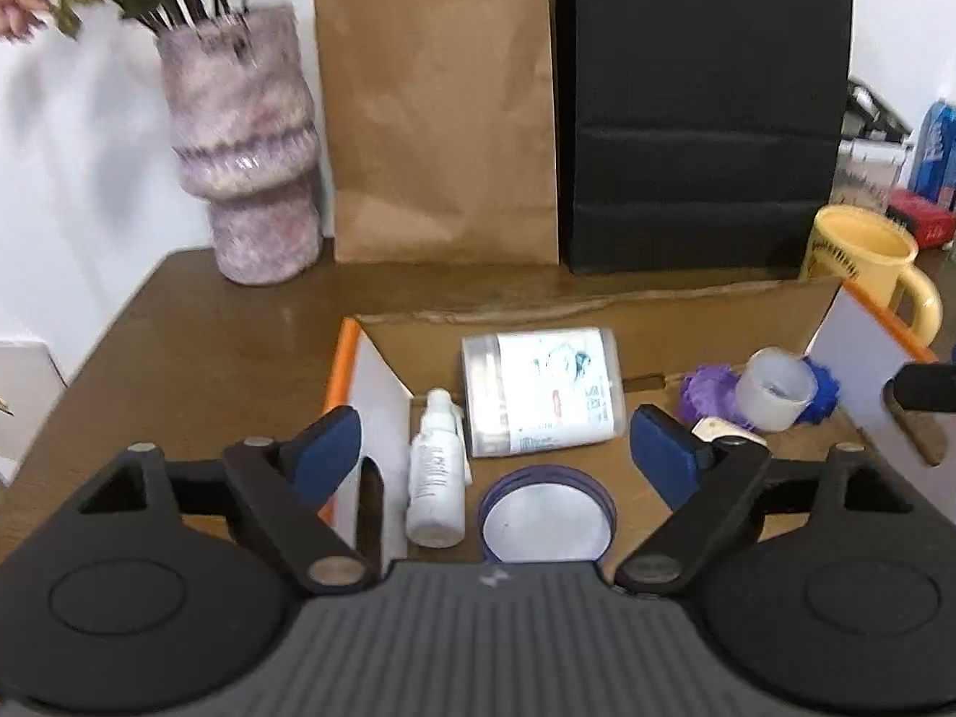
The width across the small white bottle works out to 3.2 cm.
The estimated depth of the cardboard box from the camera is 23.3 cm.
The segment joining the small white bottle seen at (x=436, y=481) and the blue-rimmed lid seen at (x=547, y=523) has a length of 6.2 cm.
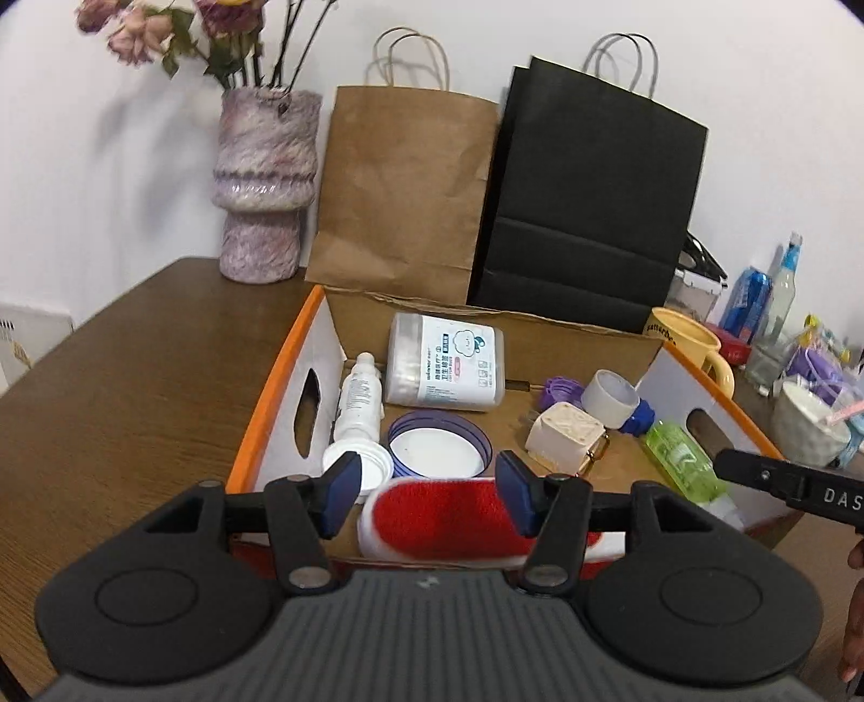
The width across the cotton-swab tub works out to 8.6 cm.
The estimated depth of the green bottle seen at (x=681, y=456) from the camera is 26.5 cm.
The segment joining the brown paper bag seen at (x=402, y=188) and the tape roll seen at (x=609, y=397) has a length of 33.5 cm.
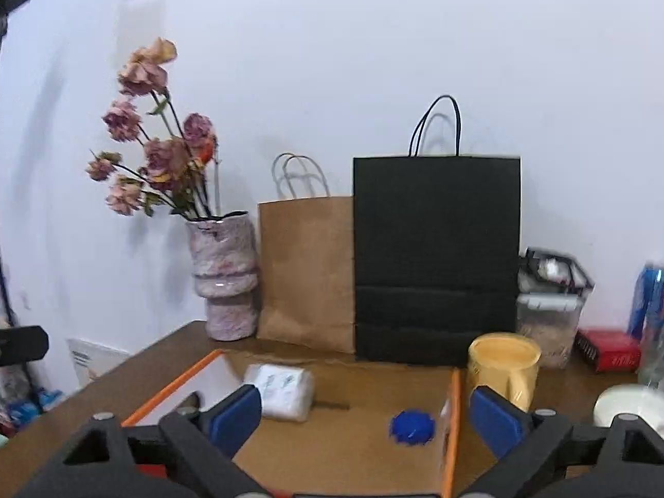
The width across the blue lid works out to 5.7 cm.
The estimated depth of the box from the camera is 42.9 cm.
The segment joining the white bowl seen at (x=632, y=400) and the box seen at (x=345, y=444) has a length of 34.8 cm.
